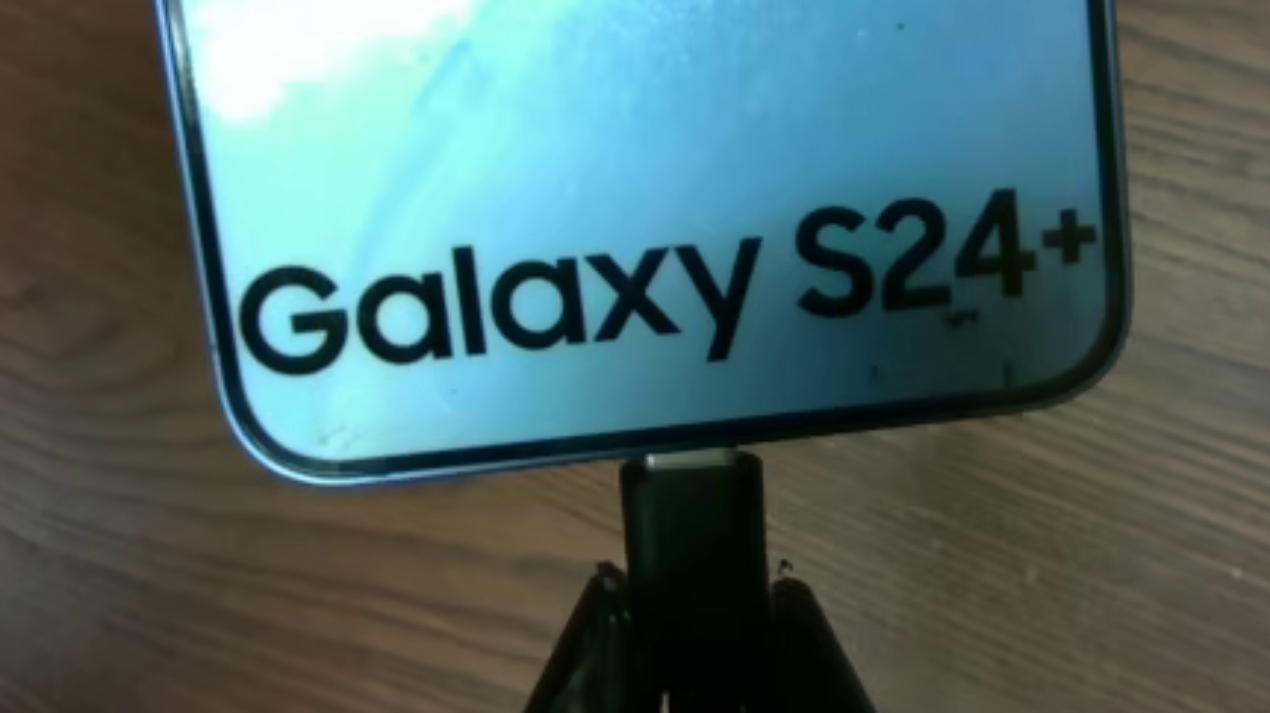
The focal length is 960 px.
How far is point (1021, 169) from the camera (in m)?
0.074
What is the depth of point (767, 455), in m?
0.240
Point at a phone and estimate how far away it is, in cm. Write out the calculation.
Location: (637, 19)
Edge pixels: (176, 121), (1115, 61)
Size in pixels = √((1115 − 176)² + (121 − 61)²) = 941 px
Real size ≈ 7.1 cm
Distance = focal length × real size ÷ size in pixels = 960 × 7.1 ÷ 941 = 7.2 cm
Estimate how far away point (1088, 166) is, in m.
0.074
